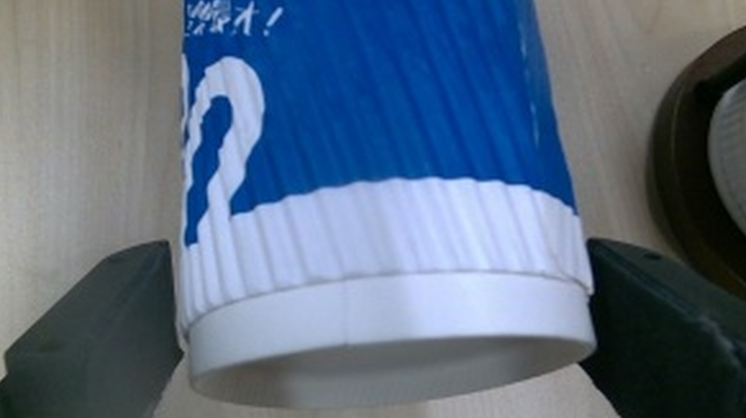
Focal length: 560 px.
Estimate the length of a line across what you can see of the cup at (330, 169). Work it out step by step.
True size ~ 5.2 cm
Opposite edges: (185, 169), (565, 169)
Size in the image = 565 - 185 = 380 px
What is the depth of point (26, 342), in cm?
6.7
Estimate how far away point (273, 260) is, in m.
0.074
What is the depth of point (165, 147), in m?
0.186
